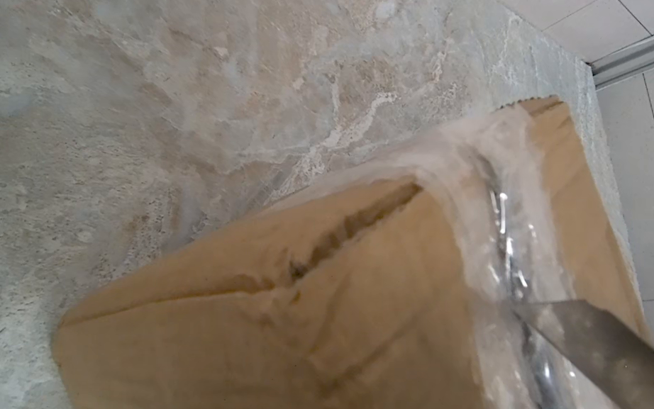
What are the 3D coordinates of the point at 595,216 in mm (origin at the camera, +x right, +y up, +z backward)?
(81, -4, -146)

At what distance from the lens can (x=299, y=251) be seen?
0.073 meters

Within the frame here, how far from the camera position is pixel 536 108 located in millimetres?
134

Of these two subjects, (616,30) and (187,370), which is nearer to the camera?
(187,370)

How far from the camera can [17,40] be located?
0.196m

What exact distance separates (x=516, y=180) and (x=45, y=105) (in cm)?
18.9

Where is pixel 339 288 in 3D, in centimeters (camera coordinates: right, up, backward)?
(0.2, -1.2, -7.1)

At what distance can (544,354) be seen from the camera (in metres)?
0.105

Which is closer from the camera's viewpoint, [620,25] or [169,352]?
[169,352]

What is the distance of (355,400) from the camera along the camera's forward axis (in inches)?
2.69

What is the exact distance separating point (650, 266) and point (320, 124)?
597 millimetres

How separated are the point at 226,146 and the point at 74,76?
3.06 inches

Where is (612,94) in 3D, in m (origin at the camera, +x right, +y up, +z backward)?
(0.430, 0.155, -0.728)

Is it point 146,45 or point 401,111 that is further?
point 401,111

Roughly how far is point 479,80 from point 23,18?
38.0cm

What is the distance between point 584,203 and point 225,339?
0.112m

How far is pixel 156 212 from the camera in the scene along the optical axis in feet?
0.722

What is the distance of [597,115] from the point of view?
662mm

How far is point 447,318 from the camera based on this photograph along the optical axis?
0.278ft

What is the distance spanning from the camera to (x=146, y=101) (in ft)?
0.751

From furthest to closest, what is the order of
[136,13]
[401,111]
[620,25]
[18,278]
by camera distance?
[620,25] → [401,111] → [136,13] → [18,278]

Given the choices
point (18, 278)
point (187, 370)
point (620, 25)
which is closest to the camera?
point (187, 370)

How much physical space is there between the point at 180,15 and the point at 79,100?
75mm
